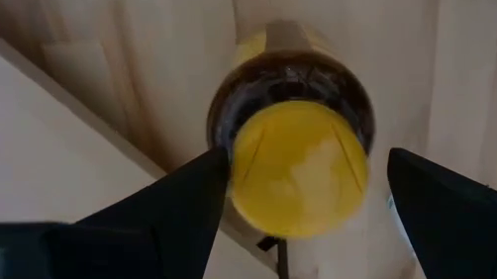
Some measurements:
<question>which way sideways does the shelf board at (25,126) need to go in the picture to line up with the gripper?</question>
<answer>Right</answer>
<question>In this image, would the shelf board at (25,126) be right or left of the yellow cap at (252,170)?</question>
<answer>Left</answer>
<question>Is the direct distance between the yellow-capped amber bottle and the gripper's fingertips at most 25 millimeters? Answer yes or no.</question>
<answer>Yes</answer>
